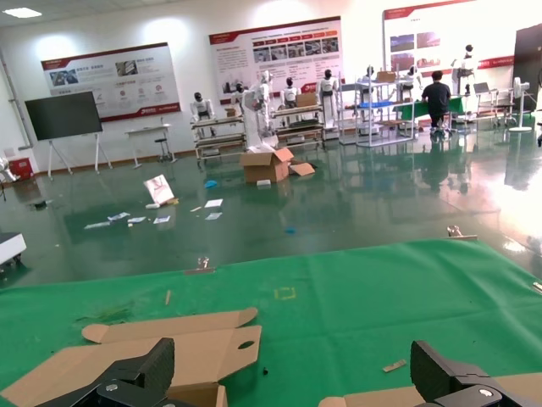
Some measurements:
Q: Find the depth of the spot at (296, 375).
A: 44.0 centimeters
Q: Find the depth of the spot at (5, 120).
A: 580.6 centimeters
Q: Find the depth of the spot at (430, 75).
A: 617.1 centimeters
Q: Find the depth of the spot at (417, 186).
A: 389.0 centimeters
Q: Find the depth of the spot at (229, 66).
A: 630.2 centimeters
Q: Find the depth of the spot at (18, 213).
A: 452.0 centimeters
